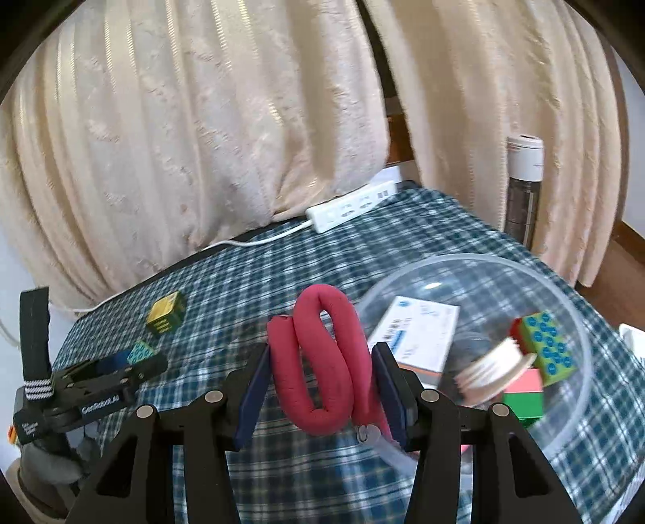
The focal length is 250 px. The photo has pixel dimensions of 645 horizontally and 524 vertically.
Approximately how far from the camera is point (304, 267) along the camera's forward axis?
37.5 centimetres

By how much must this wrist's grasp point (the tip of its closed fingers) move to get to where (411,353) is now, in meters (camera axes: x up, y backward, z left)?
(-0.016, -0.042, -0.064)

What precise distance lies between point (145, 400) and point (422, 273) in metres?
0.38

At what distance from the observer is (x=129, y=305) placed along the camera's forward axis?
48.3 centimetres

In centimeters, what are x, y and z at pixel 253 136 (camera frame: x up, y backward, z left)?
(26.8, -38.2, 12.8)

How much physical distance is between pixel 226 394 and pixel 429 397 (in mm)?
70

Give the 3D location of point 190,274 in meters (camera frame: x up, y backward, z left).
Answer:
(0.020, -0.486, 0.291)

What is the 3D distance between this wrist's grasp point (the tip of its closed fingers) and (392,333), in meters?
0.09

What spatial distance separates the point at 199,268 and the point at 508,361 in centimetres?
54.7

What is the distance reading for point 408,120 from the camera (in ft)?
1.37

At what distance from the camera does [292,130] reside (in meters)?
0.43

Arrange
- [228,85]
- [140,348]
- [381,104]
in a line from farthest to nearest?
[381,104] > [228,85] > [140,348]

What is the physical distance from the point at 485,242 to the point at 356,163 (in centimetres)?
24.1

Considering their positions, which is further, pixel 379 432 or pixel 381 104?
pixel 381 104

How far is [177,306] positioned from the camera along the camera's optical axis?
1.169 feet

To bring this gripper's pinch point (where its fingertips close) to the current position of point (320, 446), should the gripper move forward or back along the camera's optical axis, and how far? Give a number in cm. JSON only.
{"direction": "forward", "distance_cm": 3.7}

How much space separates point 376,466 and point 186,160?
0.58 meters

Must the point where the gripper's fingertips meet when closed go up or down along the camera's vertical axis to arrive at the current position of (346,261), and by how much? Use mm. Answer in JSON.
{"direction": "up", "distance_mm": 67}

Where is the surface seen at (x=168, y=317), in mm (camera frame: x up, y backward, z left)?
(-53, -332, 244)

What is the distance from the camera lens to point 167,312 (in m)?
0.33

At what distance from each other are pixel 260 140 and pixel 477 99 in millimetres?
428

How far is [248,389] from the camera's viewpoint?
0.261ft

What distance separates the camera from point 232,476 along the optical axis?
0.16m

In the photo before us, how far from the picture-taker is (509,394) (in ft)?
0.40

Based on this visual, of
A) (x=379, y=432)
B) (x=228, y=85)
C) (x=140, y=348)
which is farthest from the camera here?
(x=228, y=85)

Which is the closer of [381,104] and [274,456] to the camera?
[274,456]
